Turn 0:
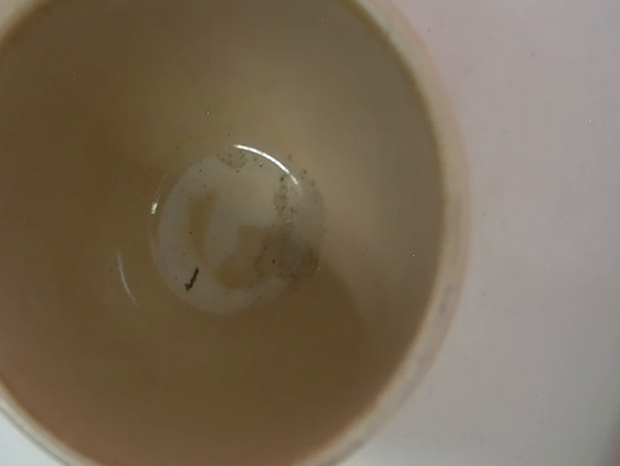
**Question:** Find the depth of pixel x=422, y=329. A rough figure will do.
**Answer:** 68 mm

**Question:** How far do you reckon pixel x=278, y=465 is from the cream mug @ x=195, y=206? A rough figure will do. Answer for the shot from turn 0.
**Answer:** 95 mm

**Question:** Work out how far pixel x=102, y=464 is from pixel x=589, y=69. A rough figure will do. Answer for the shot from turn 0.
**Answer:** 174 mm

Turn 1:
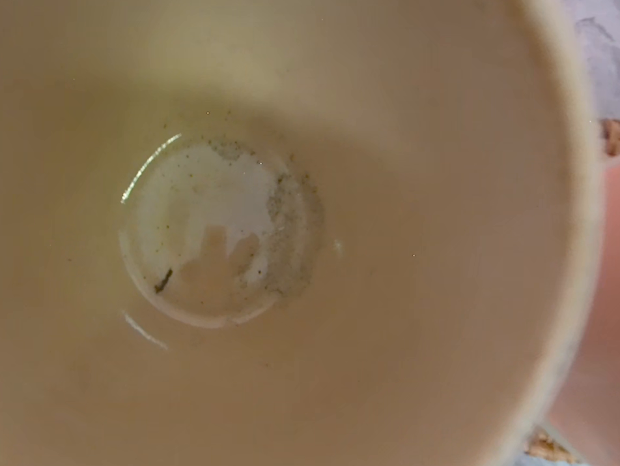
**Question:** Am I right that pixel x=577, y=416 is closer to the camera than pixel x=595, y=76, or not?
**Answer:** yes

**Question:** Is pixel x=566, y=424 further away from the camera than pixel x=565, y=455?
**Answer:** no

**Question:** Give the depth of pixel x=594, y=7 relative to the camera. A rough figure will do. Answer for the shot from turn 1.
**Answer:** 178 mm

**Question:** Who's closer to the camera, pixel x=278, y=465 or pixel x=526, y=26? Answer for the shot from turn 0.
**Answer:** pixel x=278, y=465

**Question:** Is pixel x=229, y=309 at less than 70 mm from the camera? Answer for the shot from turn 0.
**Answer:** no

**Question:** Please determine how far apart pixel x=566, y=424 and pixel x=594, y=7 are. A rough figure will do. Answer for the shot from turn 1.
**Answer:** 131 mm

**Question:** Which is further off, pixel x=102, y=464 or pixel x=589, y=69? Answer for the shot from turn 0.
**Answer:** pixel x=589, y=69

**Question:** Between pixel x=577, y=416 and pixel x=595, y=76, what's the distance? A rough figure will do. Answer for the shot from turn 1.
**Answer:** 111 mm

